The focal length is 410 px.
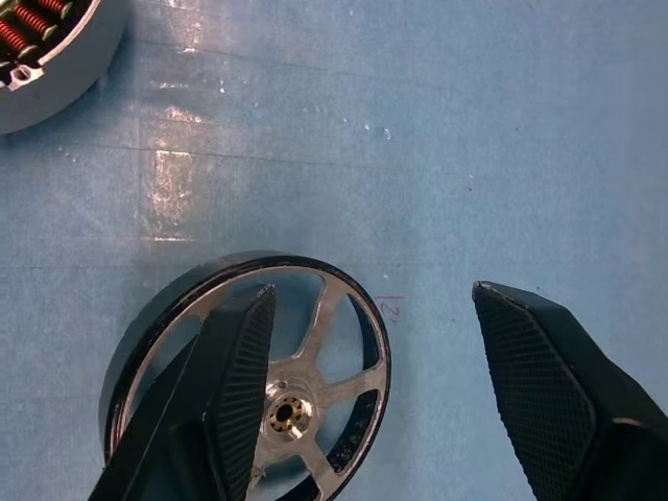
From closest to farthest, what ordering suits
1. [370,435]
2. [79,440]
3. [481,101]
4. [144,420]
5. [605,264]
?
[144,420] → [79,440] → [370,435] → [481,101] → [605,264]

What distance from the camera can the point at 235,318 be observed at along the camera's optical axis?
0.079m

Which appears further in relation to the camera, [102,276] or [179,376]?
[102,276]

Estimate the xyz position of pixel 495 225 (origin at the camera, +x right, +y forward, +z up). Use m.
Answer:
(0.077, 0.189, 0.012)

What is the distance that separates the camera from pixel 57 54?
0.092m

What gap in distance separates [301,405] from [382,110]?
0.116 metres

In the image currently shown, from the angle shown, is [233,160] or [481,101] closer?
[233,160]

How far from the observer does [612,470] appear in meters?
0.060

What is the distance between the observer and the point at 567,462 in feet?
0.216

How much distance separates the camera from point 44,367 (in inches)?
4.88

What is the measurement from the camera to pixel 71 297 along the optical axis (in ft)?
0.414

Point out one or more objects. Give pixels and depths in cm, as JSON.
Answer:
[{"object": "spoked rotor", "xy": [342, 391], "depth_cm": 14.4}]

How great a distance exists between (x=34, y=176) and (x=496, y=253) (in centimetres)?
18.0

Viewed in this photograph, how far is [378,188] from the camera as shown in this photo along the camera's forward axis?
16.6 centimetres

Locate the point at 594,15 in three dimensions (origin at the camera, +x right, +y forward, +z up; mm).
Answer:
(139, 213, 124)

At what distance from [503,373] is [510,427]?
0.036 ft

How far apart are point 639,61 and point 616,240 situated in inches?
4.02

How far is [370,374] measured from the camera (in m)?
0.151
